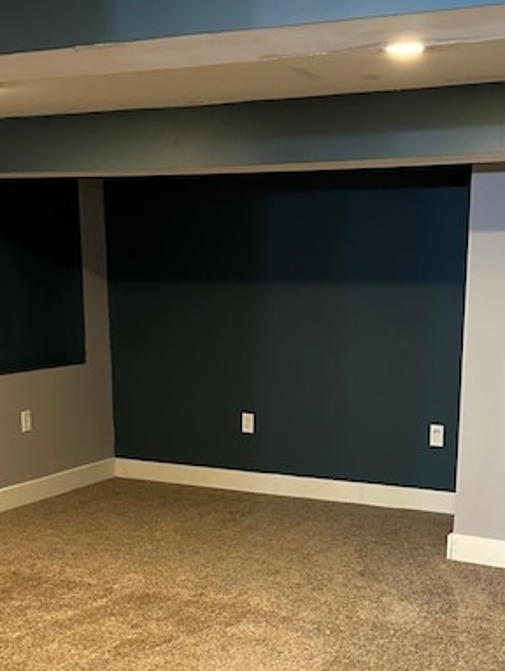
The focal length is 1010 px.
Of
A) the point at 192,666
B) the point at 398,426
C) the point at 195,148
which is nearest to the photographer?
the point at 192,666

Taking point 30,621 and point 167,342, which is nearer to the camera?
point 30,621

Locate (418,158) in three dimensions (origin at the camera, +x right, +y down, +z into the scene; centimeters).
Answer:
(62, -65, 386)

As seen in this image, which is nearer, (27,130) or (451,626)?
(451,626)

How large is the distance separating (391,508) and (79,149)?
99.1 inches

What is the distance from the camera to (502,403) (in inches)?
179

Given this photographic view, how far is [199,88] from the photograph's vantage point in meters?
3.65

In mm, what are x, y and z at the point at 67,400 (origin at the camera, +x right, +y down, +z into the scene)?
(-1107, 397, 6077)

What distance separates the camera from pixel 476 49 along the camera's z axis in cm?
291

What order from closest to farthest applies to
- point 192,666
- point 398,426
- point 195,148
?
point 192,666 → point 195,148 → point 398,426

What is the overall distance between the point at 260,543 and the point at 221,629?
45.4 inches

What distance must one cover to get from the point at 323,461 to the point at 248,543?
1.02 metres

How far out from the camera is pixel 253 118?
13.5 feet

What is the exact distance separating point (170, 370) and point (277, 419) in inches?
30.8

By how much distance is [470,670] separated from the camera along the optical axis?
3.36 meters

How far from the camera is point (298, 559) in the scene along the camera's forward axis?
15.2 ft

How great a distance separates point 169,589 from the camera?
423 cm

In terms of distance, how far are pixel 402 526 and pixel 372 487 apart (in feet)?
1.57

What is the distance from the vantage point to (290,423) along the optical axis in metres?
5.87

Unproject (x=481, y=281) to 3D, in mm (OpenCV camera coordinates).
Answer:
(1021, -234, 4547)

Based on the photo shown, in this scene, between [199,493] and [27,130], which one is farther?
[199,493]

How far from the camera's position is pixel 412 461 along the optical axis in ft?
18.1

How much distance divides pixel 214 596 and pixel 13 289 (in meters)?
2.39
